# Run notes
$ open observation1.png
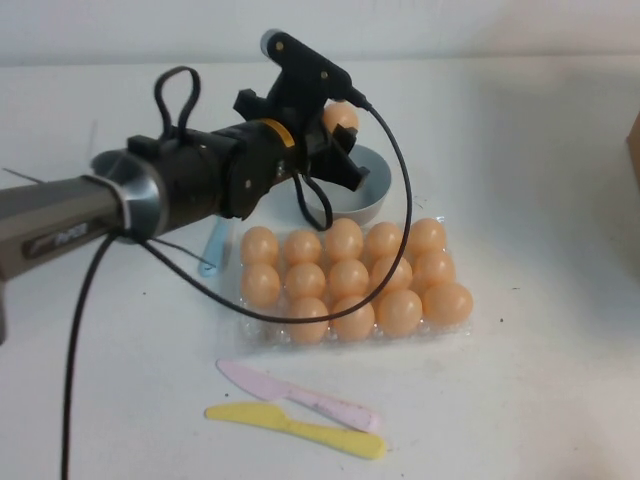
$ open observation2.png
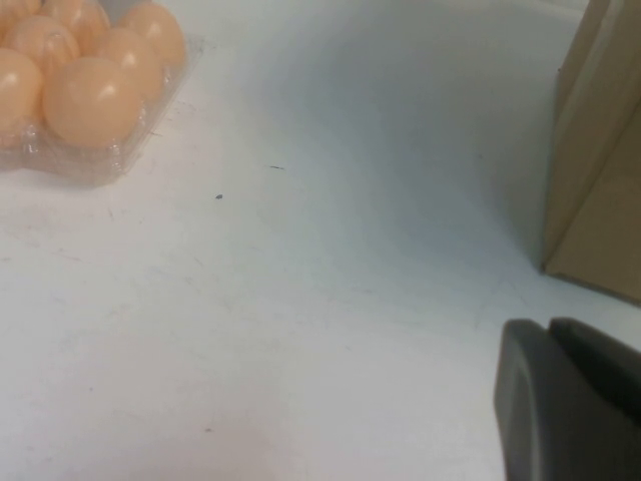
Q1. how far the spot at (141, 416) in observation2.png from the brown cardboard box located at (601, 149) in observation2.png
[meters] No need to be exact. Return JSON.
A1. {"value_m": 0.23}

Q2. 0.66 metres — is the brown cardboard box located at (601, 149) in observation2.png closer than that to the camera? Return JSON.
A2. {"value": true}

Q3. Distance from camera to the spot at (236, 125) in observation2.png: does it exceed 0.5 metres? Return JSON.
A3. {"value": false}

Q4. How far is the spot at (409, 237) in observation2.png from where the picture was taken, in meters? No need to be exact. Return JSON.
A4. {"value_m": 0.32}

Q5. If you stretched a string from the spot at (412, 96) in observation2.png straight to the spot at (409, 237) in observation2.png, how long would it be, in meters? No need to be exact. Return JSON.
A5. {"value_m": 0.15}

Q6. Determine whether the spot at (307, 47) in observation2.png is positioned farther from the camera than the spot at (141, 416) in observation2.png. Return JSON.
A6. {"value": true}

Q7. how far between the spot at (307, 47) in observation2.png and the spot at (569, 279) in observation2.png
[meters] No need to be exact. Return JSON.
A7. {"value_m": 0.27}

